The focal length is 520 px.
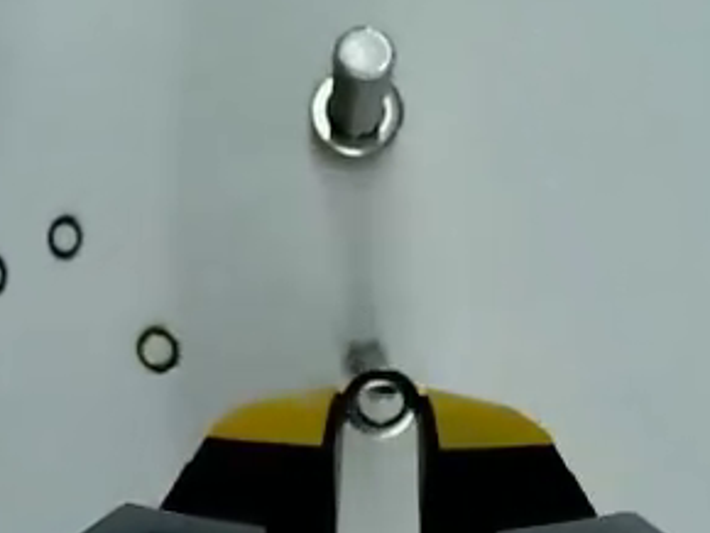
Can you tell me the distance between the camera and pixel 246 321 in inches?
7.71

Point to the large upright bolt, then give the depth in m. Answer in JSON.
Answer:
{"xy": [358, 86], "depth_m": 0.145}

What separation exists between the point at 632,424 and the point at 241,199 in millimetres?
194

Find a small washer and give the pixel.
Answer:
(383, 407)

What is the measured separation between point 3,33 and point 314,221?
18.6 centimetres

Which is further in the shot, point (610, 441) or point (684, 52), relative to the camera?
point (684, 52)

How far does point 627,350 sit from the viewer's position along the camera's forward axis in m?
0.204

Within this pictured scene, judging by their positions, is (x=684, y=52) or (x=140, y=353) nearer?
(x=140, y=353)

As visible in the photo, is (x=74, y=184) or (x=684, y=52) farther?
(x=684, y=52)

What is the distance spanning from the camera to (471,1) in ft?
0.702

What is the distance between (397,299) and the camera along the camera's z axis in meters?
0.200

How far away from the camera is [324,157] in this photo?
203 millimetres

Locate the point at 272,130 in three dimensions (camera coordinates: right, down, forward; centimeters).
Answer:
(-3.3, -5.4, 20.3)

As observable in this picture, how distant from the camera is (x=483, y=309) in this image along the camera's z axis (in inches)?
7.95

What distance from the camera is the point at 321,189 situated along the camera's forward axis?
0.202m

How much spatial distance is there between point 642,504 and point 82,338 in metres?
0.255

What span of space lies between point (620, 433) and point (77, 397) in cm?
22.8

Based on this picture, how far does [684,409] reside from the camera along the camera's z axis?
203 millimetres

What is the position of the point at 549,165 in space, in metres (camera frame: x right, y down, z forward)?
(0.084, -0.041, 0.209)
